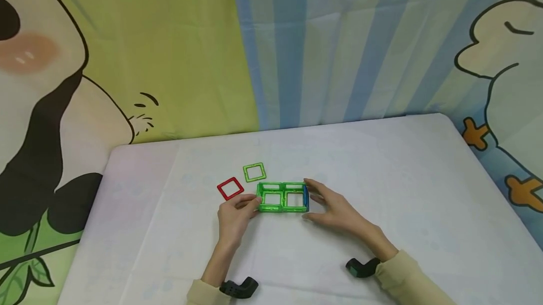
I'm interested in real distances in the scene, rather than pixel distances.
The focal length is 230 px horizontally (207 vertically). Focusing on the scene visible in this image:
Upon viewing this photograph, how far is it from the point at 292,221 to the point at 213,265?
0.685 ft

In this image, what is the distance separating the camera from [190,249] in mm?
516

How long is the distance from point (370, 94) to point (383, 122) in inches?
5.02

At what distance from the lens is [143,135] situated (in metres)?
0.694

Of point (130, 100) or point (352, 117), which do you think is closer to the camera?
point (130, 100)

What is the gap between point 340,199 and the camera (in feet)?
1.558

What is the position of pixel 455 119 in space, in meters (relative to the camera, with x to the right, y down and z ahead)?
(0.550, -0.111, 0.719)

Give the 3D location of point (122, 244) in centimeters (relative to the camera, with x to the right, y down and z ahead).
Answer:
(-34.9, 24.0, 53.1)

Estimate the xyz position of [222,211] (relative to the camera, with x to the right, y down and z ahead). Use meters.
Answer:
(-0.099, 0.132, 0.462)

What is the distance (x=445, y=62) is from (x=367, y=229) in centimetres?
48.5

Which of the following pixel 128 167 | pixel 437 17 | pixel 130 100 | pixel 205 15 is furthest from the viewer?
pixel 128 167

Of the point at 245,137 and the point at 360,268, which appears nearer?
the point at 360,268

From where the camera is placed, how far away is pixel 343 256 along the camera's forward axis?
0.473 metres

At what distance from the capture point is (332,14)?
0.429 metres

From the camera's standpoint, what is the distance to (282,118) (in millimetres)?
665

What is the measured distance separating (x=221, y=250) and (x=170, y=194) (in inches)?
10.49

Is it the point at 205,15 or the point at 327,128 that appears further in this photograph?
the point at 327,128

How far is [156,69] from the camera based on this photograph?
49.9 cm

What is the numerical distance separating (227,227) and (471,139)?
27.58 inches

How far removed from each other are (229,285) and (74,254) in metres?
0.398

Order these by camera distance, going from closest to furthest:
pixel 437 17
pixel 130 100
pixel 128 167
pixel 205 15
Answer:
1. pixel 205 15
2. pixel 437 17
3. pixel 130 100
4. pixel 128 167

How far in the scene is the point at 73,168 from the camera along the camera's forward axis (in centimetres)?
58.5

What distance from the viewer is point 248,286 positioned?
41.9cm
